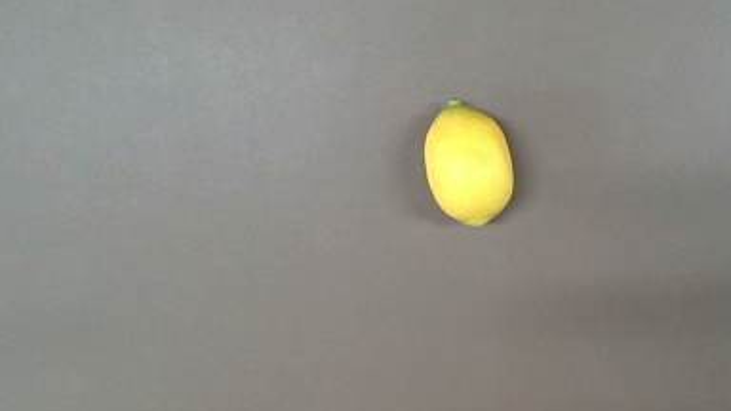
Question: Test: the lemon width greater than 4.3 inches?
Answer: No

